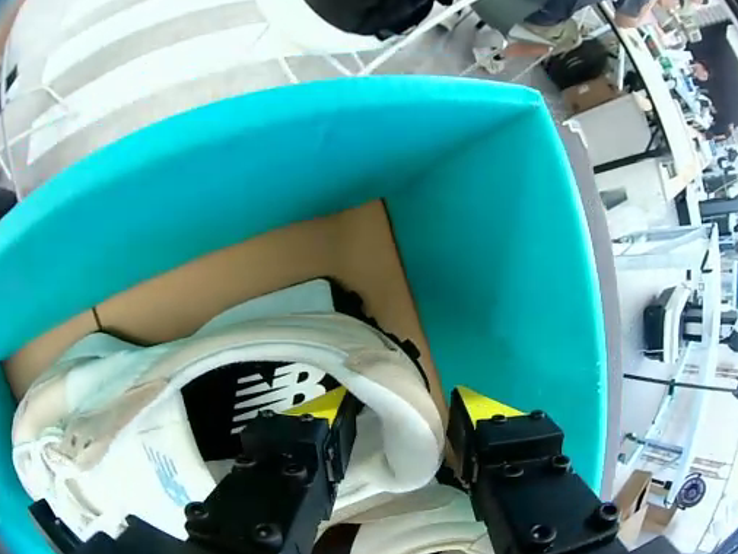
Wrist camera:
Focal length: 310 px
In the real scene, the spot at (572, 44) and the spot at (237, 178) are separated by 59.7 in, point to point.
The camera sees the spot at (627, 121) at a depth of 44.4 in.
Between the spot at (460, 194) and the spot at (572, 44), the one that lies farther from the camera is the spot at (572, 44).
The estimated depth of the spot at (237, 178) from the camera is 3.0 in.
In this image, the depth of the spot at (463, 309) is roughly 6.2 in.
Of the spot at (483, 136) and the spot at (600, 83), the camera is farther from the spot at (600, 83).
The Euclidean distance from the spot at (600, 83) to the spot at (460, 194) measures 82.6 in.
